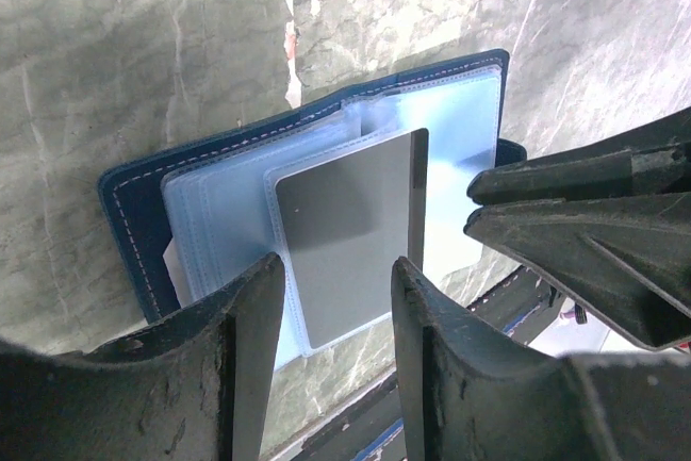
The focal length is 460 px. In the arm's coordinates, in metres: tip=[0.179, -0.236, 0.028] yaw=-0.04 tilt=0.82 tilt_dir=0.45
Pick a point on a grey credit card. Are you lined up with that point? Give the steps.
Grey credit card: at (351, 202)
Where the gripper would land, going straight down: (316, 248)
Gap right in the image ≈ 0.013 m
Gap up in the image ≈ 0.014 m
Image right, in the arm's axes = (cos(yaw), sin(yaw)) = (cos(-0.04), sin(-0.04)) = (0.999, -0.040)
Image up, in the arm's axes = (-sin(yaw), cos(yaw)) = (0.040, 0.999)
Move = gap right × image right + gap up × image up = 0.013 × (0.999, -0.040) + 0.014 × (0.040, 0.999) = (0.014, 0.013) m
Goal = tip + move = (0.179, -0.236) + (0.014, 0.013) = (0.193, -0.223) m
Distance to move = √(0.014² + 0.013²) = 0.019 m
Lined up (within 0.02 m)? 0.019 < 0.02, so yes
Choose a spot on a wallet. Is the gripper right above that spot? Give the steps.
Wallet: at (329, 184)
Where the gripper would land, going straight down: (316, 248)
Gap right in the image ≈ 0.005 m
Gap up in the image ≈ 0.023 m
Image right, in the arm's axes = (cos(yaw), sin(yaw)) = (cos(-0.04), sin(-0.04)) = (0.999, -0.040)
Image up, in the arm's axes = (-sin(yaw), cos(yaw)) = (0.040, 0.999)
Move = gap right × image right + gap up × image up = 0.005 × (0.999, -0.040) + 0.023 × (0.040, 0.999) = (0.006, 0.023) m
Goal = tip + move = (0.179, -0.236) + (0.006, 0.023) = (0.185, -0.213) m
Distance to move = √(0.006² + 0.023²) = 0.024 m
Lined up (within 0.02 m)? 0.024 ≥ 0.02, so no
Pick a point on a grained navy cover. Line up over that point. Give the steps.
Grained navy cover: at (129, 183)
Where the gripper would land, going straight down: (316, 248)
Gap right in the image ≈ -0.050 m
Gap up in the image ≈ 0.038 m
Image right, in the arm's axes = (cos(yaw), sin(yaw)) = (cos(-0.04), sin(-0.04)) = (0.999, -0.040)
Image up, in the arm's axes = (-sin(yaw), cos(yaw)) = (0.040, 0.999)
Move = gap right × image right + gap up × image up = -0.050 × (0.999, -0.040) + 0.038 × (0.040, 0.999) = (-0.048, 0.040) m
Goal = tip + move = (0.179, -0.236) + (-0.048, 0.040) = (0.131, -0.196) m
Distance to move = √((-0.048)² + 0.040²) = 0.062 m
Lined up before the move (within 0.02 m)? 0.062 ≥ 0.02, so no
